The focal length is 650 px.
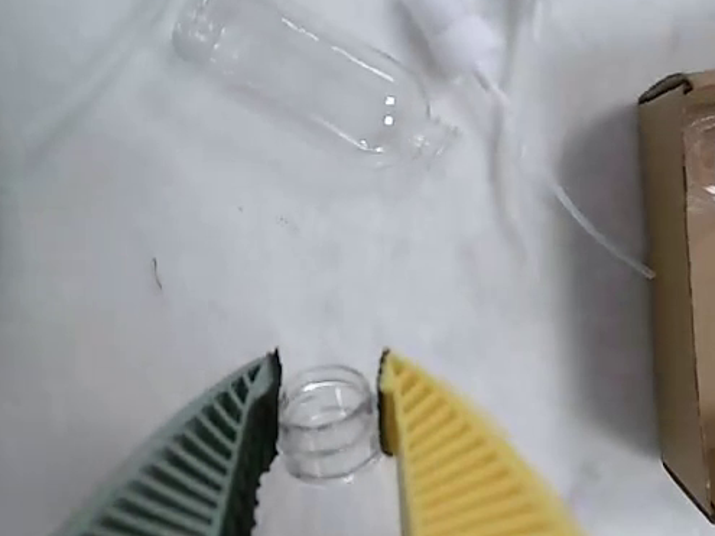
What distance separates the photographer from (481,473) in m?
0.101

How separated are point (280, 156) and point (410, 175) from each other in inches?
2.20

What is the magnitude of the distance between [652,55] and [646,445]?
15.6 cm

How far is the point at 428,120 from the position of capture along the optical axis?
0.269 m

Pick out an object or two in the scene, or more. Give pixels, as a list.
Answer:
- bottle [325,428]

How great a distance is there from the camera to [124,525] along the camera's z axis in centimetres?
8.7

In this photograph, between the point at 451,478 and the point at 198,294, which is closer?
the point at 451,478

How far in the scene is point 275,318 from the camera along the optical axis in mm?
284

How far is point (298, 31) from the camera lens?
27.3 centimetres

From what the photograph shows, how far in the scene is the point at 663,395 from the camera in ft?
0.843

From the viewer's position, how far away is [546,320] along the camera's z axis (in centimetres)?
27.0

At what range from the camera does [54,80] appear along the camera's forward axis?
288 millimetres

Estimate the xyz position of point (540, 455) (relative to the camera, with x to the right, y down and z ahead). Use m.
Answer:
(0.077, 0.079, 0.274)

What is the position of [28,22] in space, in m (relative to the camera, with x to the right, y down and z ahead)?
(-0.145, -0.108, 0.288)

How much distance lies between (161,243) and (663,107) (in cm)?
20.7

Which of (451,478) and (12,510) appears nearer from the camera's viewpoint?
(451,478)

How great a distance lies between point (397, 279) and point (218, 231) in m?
0.081
